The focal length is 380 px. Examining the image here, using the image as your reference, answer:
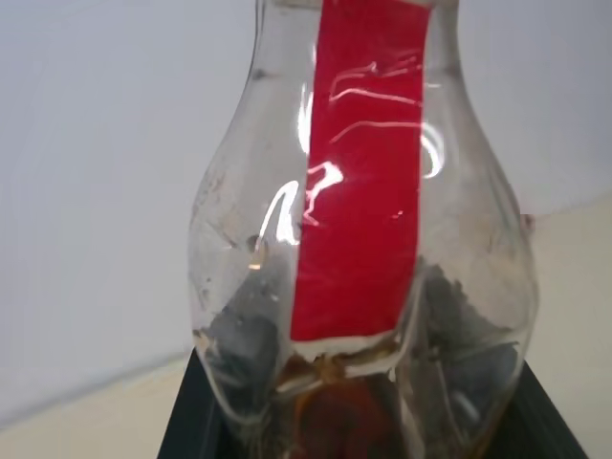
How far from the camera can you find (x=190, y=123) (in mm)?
440

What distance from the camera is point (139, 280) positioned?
1.527ft

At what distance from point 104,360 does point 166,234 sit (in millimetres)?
180

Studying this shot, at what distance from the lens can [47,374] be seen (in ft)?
1.49

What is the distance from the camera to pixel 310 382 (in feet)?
0.21

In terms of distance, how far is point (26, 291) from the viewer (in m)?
0.43

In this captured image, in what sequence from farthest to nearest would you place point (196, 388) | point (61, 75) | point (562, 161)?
point (562, 161) > point (61, 75) > point (196, 388)

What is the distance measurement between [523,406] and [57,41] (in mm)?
479

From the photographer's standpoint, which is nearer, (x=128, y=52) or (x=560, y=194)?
(x=128, y=52)

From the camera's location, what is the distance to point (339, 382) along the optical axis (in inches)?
2.55

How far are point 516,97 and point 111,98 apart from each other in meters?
0.52

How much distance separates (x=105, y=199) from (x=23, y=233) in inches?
3.71

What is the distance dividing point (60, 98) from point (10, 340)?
0.29 metres

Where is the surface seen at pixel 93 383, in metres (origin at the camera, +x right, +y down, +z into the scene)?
(-0.271, 0.194, 0.472)

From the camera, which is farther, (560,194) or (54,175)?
(560,194)

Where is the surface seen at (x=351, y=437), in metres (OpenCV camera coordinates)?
(0.007, 0.034, 0.062)

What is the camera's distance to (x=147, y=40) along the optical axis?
0.40m

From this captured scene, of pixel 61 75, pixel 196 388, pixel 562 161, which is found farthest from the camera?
pixel 562 161

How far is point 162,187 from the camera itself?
1.477 ft

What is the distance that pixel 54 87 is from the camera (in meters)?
0.39

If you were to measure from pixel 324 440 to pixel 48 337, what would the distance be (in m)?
0.50

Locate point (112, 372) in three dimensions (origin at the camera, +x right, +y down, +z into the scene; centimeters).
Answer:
(-24.9, 18.1, 47.7)
